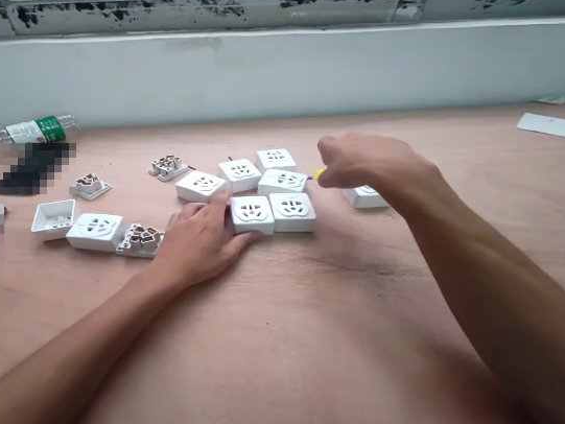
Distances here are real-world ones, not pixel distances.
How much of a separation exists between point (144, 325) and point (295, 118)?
591 mm

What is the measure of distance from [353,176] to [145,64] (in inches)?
18.91

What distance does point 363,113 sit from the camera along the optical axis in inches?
29.81

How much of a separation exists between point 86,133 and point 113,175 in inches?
8.30

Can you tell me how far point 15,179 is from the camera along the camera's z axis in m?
0.447

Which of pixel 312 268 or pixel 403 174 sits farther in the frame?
pixel 312 268

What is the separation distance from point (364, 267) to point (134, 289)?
0.796 ft

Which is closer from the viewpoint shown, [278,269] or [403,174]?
[403,174]

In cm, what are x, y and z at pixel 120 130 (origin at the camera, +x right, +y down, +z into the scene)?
(-32.7, -21.8, 59.5)

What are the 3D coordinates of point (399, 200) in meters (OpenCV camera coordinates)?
(0.084, -0.014, 0.285)

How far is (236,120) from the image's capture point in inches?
26.65

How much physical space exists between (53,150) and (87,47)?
25.9cm

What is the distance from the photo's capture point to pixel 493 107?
78.2 centimetres

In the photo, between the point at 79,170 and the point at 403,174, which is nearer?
the point at 403,174

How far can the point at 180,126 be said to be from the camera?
2.080 ft

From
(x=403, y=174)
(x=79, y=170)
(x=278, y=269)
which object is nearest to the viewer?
(x=403, y=174)

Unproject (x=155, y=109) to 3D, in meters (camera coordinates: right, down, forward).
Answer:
(-0.249, -0.273, 0.593)

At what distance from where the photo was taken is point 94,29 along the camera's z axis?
1.597ft

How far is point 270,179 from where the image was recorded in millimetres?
466

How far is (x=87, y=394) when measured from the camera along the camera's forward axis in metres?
0.255

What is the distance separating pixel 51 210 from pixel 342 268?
0.370m

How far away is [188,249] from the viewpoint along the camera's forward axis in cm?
33.2

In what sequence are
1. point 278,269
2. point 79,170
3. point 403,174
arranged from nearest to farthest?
1. point 403,174
2. point 278,269
3. point 79,170
